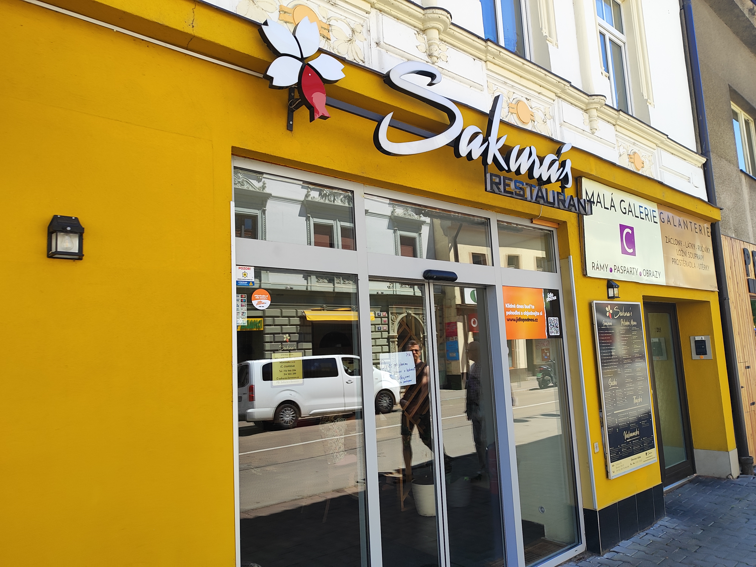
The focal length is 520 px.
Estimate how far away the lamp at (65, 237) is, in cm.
198.8
